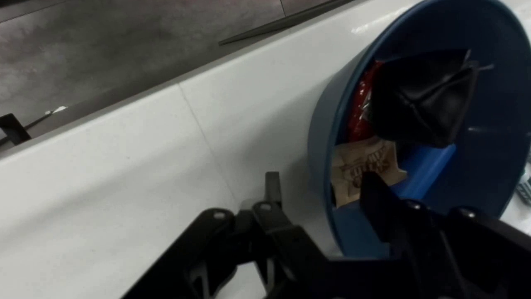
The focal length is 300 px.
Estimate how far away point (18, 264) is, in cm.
15.7
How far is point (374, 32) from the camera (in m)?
0.214
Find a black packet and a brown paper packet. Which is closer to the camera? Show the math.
Black packet: at (419, 97), depth: about 16.8 cm
Brown paper packet: at (359, 163), depth: about 21.3 cm
Compare the depths: 16.8 < 21.3
Answer: black packet
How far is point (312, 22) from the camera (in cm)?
19.6
